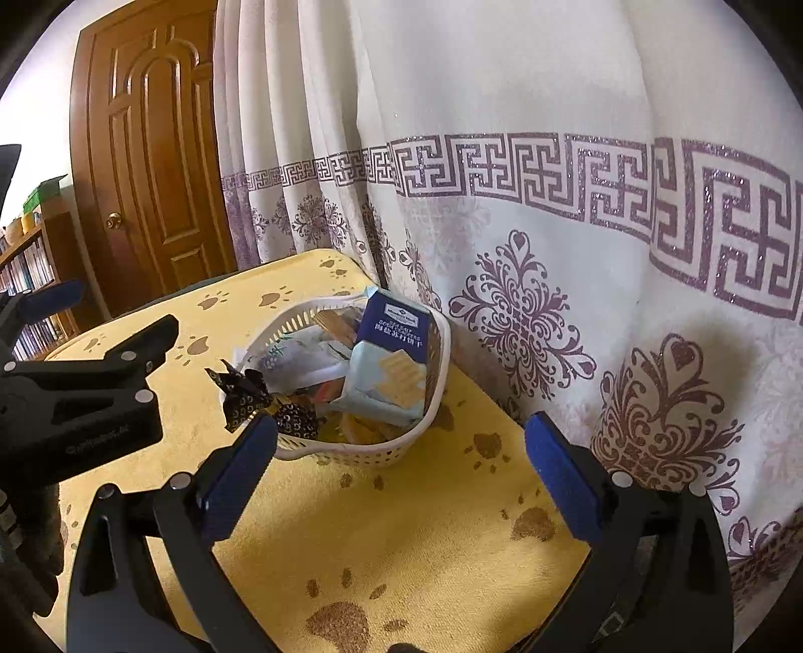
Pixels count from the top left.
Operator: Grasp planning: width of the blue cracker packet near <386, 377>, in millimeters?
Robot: Somewhere near 54 millimeters.
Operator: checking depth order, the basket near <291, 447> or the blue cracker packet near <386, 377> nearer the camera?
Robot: The basket.
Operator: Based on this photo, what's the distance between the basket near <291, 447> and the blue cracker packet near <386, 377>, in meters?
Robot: Around 0.076 meters, point to point.
